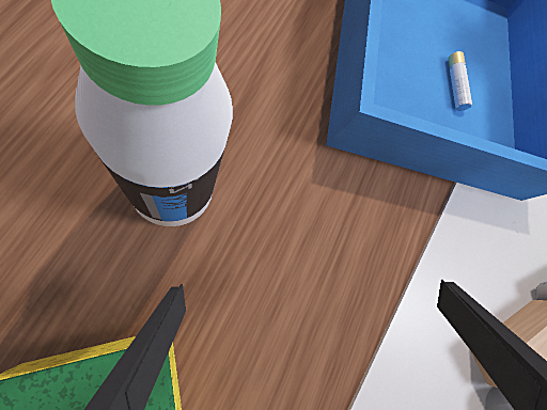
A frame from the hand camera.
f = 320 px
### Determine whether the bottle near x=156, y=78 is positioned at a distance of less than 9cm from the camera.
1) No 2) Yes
2

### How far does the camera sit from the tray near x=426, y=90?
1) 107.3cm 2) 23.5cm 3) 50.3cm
2

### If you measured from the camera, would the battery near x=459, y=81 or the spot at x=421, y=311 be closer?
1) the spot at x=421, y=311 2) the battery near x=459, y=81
1

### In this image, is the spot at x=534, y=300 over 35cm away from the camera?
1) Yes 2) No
2

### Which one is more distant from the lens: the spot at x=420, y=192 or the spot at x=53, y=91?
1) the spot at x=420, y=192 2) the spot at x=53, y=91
1

